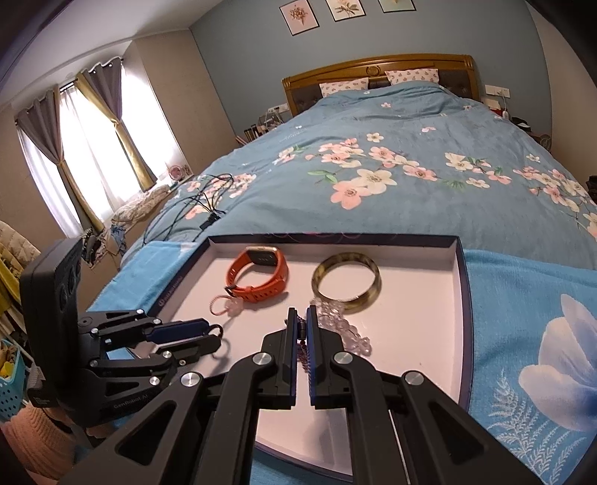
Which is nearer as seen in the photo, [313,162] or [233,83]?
[313,162]

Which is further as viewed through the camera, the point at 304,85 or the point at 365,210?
the point at 304,85

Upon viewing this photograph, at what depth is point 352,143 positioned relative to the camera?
0.639 m

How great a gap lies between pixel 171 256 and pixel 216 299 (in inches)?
7.21

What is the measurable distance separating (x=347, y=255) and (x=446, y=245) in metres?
0.094

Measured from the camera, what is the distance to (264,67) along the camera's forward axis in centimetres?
175.8

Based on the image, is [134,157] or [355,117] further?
[134,157]

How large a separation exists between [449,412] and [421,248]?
0.159m

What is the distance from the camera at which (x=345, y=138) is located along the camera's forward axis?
674mm

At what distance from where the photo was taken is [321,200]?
0.432m

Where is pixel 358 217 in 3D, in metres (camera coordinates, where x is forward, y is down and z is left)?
(0.383, -0.070, -0.100)

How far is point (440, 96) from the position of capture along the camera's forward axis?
102.6cm

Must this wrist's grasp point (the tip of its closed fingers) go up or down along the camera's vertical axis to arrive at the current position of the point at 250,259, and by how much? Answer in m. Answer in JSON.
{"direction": "up", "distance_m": 0.036}

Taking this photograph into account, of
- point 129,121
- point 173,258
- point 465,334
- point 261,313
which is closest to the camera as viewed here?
point 465,334

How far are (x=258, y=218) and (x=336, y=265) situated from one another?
30.0 cm

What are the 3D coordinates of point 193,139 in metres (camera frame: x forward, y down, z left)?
(2.086, -1.309, 1.176)

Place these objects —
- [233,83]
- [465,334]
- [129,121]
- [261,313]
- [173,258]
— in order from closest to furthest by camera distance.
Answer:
[465,334] < [261,313] < [173,258] < [129,121] < [233,83]

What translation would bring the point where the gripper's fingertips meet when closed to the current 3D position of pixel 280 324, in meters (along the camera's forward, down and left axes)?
(0.065, 0.021, 0.018)

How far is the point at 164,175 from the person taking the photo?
217.4 centimetres

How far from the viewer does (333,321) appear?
0.512ft

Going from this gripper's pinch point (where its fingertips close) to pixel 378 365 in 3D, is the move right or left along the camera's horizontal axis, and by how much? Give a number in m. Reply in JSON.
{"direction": "right", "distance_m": 0.054}

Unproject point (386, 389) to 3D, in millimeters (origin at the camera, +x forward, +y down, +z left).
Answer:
(67, 46, -30)

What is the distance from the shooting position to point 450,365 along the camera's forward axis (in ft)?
0.393

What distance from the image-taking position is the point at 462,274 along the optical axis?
14.2cm

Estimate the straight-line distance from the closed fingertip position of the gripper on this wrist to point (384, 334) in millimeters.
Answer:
71

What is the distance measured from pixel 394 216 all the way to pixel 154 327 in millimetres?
368

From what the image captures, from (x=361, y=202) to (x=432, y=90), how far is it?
4.924 feet
